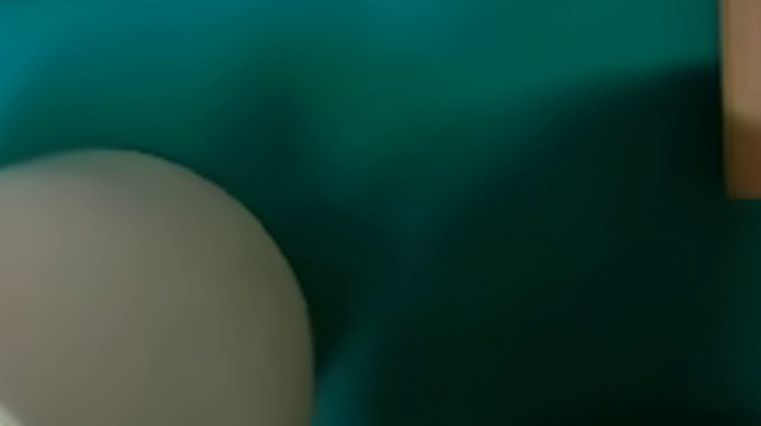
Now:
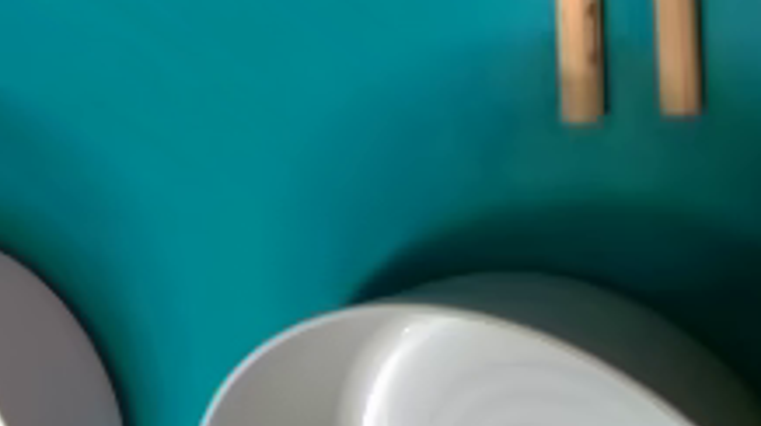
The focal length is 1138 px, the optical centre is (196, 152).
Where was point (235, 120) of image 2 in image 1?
hidden
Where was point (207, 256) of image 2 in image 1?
out of view
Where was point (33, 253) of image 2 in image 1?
out of view
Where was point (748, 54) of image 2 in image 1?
out of view
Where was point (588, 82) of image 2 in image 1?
out of view
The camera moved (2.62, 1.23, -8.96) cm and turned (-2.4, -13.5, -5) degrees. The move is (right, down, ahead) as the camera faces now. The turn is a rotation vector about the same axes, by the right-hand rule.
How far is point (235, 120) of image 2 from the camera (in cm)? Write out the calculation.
In image 1: hidden, so can't triangulate
Estimated depth ≈ 25.6 cm
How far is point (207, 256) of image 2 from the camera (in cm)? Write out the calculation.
In image 1: out of view, so can't triangulate
Estimated depth ≈ 27.2 cm
